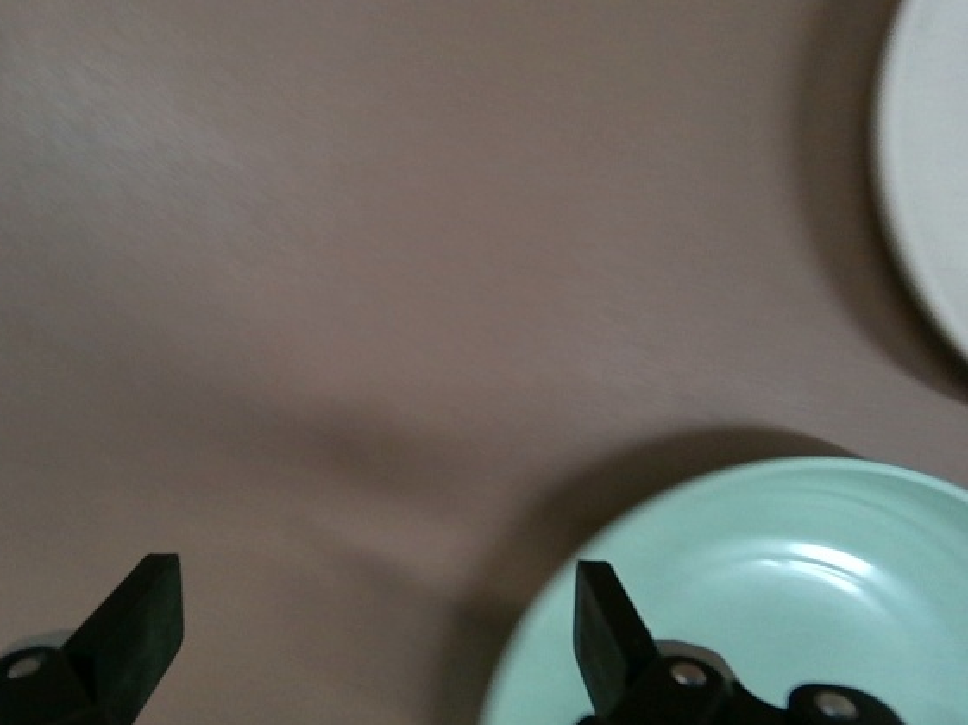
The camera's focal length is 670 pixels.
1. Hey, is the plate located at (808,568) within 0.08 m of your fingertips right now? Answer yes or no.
no
